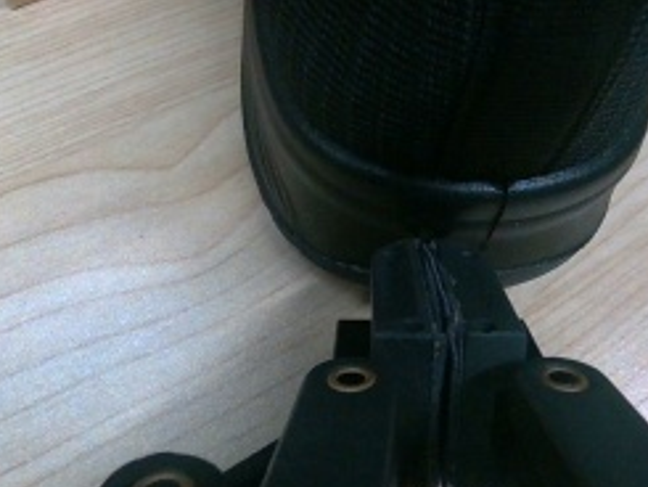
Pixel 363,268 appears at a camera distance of 0.11 meters.
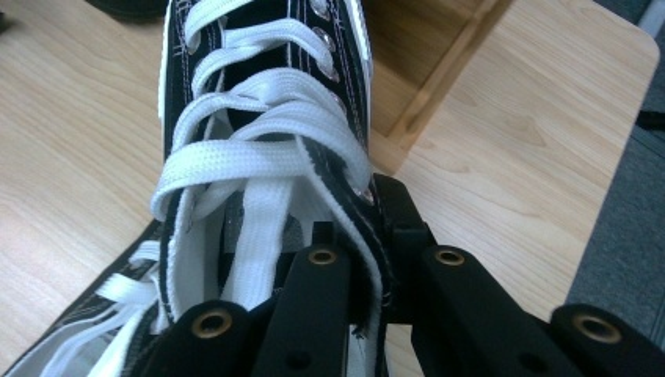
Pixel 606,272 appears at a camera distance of 0.91 meters.
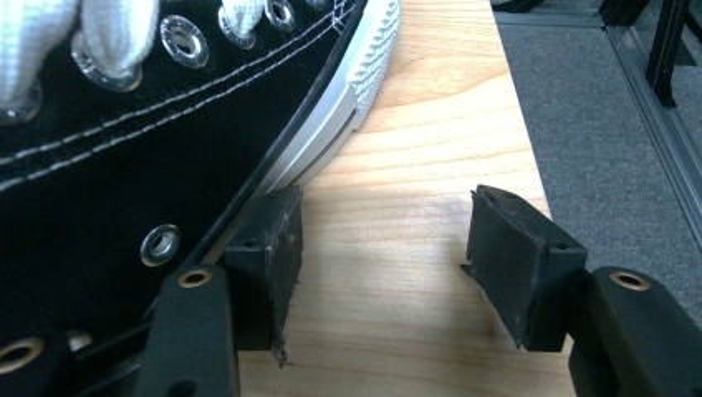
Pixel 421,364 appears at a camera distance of 0.09 meters.
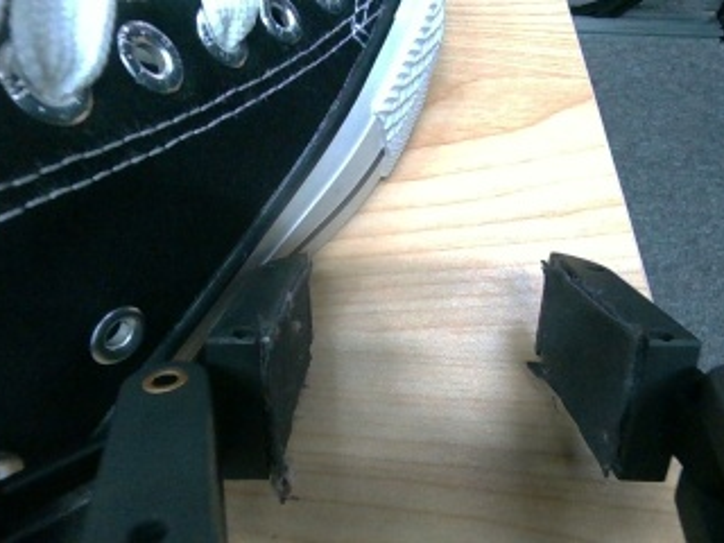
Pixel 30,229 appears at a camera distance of 0.05 meters.
